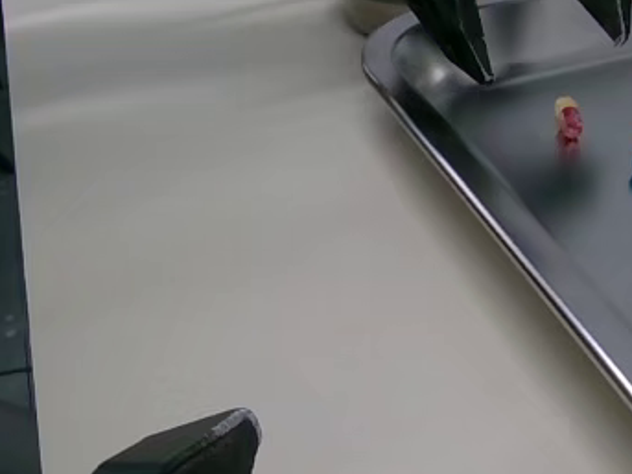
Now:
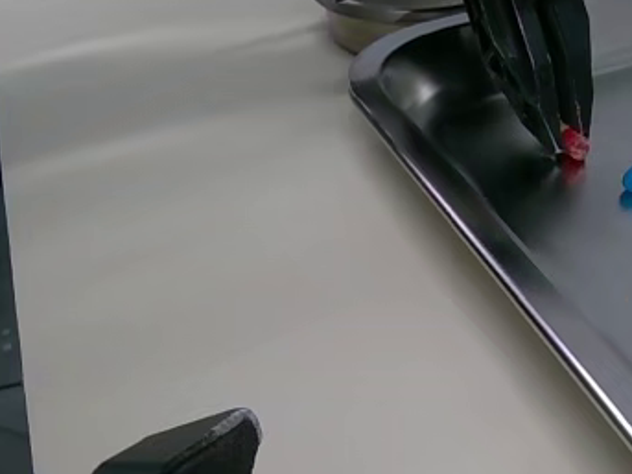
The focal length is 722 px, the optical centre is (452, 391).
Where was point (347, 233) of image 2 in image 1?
[357, 208]
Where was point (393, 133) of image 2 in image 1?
[407, 112]
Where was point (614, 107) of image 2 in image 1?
[623, 93]
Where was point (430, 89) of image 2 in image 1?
[443, 69]
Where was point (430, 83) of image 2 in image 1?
[443, 64]
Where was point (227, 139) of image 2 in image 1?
[240, 115]
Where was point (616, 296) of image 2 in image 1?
[624, 274]
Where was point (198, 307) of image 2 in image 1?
[207, 275]
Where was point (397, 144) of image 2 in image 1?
[411, 123]
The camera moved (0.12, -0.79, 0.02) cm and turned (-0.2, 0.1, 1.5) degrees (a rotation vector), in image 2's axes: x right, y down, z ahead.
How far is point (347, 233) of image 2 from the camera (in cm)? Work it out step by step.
In image 1: (357, 208)
Lens distortion: small
Corrected for the turn = (357, 208) rotated by (0.2, -0.1, -1.5) degrees = (351, 208)
Shift in y = 208 - 233 = -25 px
Pixels from centre = 208 - 391 = -183 px
Depth = (focal length × move down - pixels from centre × move ahead) / shift = (722 × (-0.79) - (-183) × 0.02) / (-25) = (-570.38 - (-3.66)) / (-25) = -566.72 / (-25) = 22.7 cm
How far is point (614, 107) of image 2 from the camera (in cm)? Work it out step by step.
In image 1: (623, 93)
Lens distortion: small
Corrected for the turn = (623, 93) rotated by (0.2, -0.1, -1.5) degrees = (614, 86)
Shift in y = 86 - 107 = -21 px
Pixels from centre = 86 - 391 = -305 px
Depth = (focal length × move down - pixels from centre × move ahead) / shift = (722 × (-0.79) - (-305) × 0.02) / (-21) = (-570.38 - (-6.1)) / (-21) = -564.28 / (-21) = 26.9 cm
